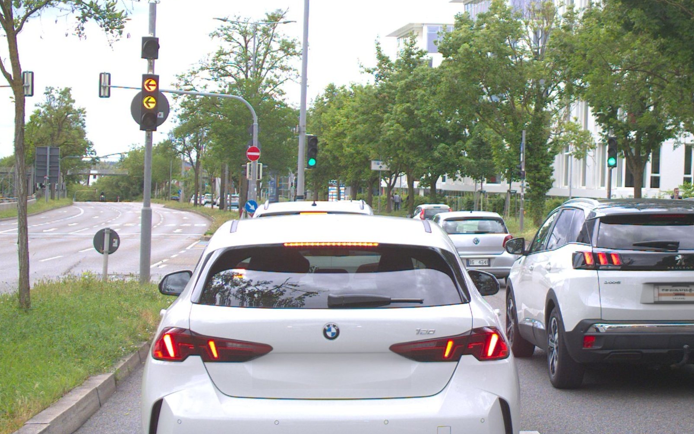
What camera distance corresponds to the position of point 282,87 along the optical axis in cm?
6633

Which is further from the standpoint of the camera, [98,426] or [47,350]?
[47,350]

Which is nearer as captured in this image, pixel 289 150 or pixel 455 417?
pixel 455 417

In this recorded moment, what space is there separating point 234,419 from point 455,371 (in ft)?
3.28

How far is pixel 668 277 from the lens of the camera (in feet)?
36.0

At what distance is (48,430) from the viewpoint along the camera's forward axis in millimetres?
9140

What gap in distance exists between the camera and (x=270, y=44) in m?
76.9

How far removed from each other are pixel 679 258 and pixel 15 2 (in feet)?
22.0

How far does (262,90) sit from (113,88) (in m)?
9.21

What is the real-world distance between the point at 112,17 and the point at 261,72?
6450 centimetres

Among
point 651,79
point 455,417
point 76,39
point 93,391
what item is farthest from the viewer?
point 651,79

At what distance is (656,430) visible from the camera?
10551 mm

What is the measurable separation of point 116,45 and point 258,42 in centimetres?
6477

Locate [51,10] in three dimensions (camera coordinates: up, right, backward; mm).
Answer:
(2066, -2983, -14961)

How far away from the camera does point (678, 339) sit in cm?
1087

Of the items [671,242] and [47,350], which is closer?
[671,242]

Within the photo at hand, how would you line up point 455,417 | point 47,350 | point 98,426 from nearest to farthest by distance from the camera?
1. point 455,417
2. point 98,426
3. point 47,350

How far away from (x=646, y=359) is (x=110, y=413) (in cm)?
398

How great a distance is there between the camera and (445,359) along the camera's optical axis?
6.54m

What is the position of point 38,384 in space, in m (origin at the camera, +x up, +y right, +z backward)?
(-1.18, -2.18, -10.49)

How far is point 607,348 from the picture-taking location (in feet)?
36.7

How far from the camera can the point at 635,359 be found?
10.9 m

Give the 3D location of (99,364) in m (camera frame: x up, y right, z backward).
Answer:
(-1.21, -2.03, -12.18)
